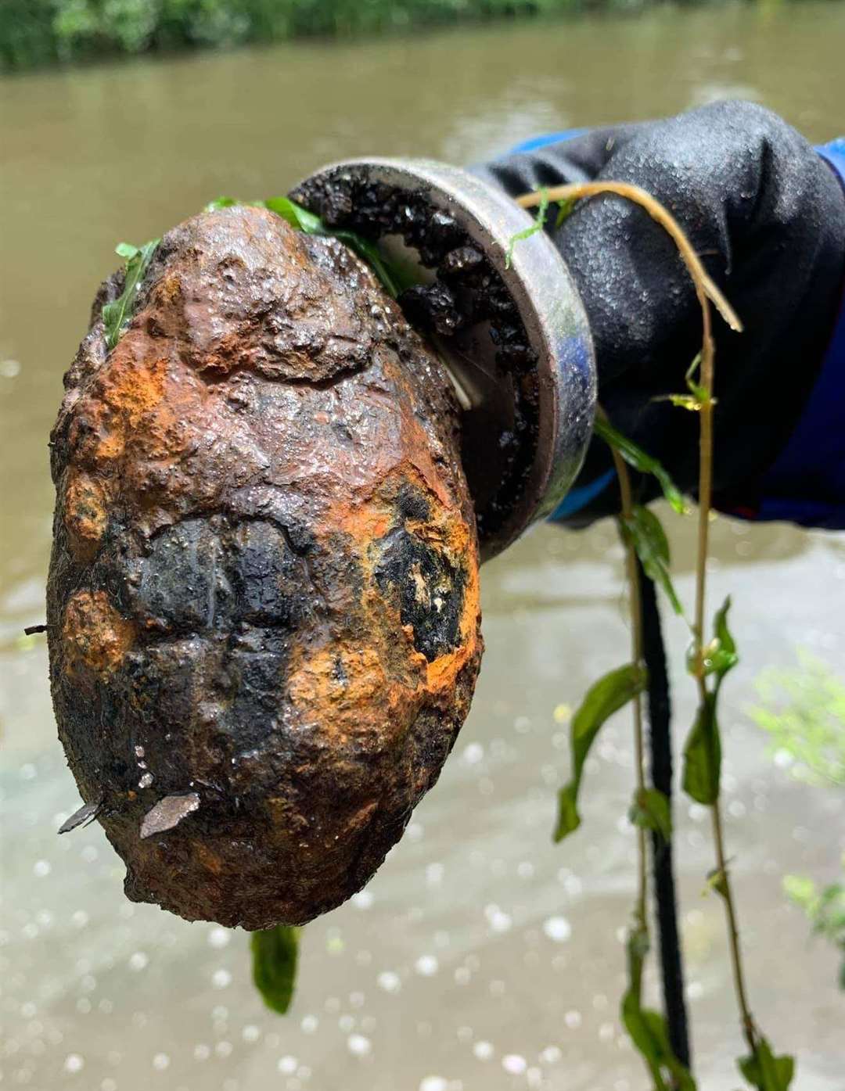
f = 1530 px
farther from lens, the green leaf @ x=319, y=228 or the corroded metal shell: green leaf
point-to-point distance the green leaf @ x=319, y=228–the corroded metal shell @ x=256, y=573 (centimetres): 7
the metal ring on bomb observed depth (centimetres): 22
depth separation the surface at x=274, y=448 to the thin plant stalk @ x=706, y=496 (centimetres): 7
